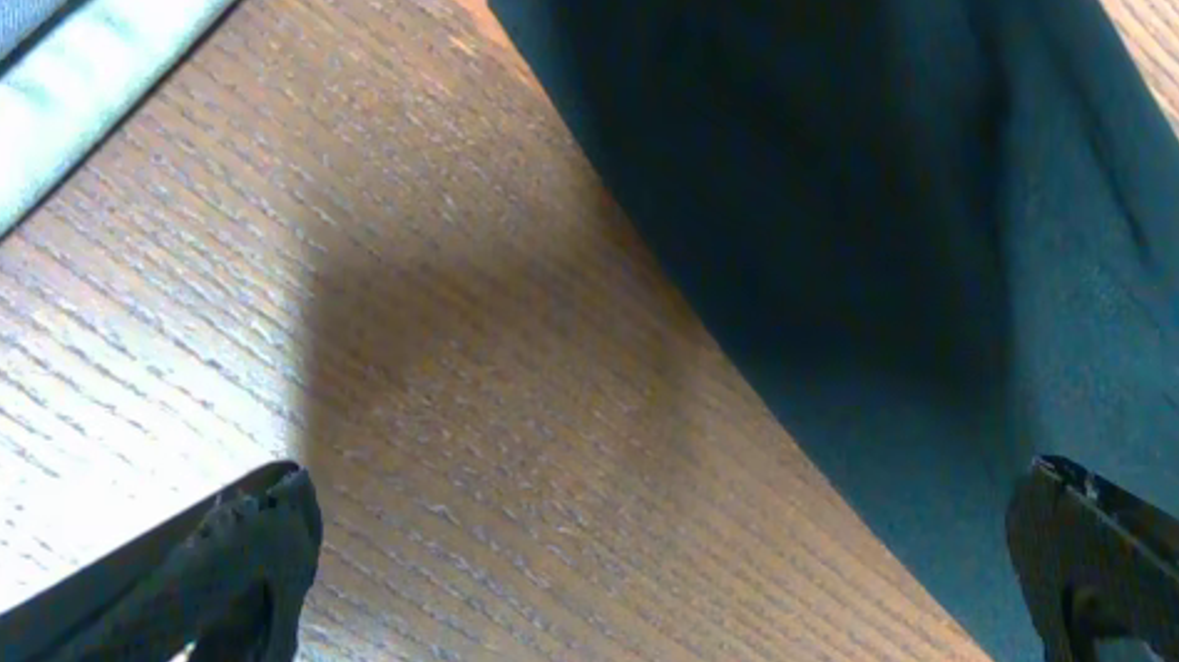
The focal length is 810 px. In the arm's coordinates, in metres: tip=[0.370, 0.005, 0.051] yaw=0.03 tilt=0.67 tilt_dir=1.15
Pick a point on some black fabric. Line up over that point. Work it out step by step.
Black fabric: at (797, 6)
Spot straight below the gripper: (553, 436)
Offset right in the image ≈ 0.048 m
Offset up in the image ≈ 0.090 m
Image right, in the arm's axes = (cos(yaw), sin(yaw)) = (cos(0.03), sin(0.03)) = (1.000, 0.030)
Image up, in the arm's axes = (-sin(yaw), cos(yaw)) = (-0.030, 1.000)
Move = offset right × image right + offset up × image up = 0.048 × (1.000, 0.030) + 0.090 × (-0.030, 1.000) = (0.045, 0.091) m
New position = tip + move = (0.370, 0.005) + (0.045, 0.091) = (0.415, 0.096) m
Length of the move = √(0.045² + 0.091²) = 0.102 m
Lined up before moving (within 0.02 m)? 0.102 ≥ 0.02, so no
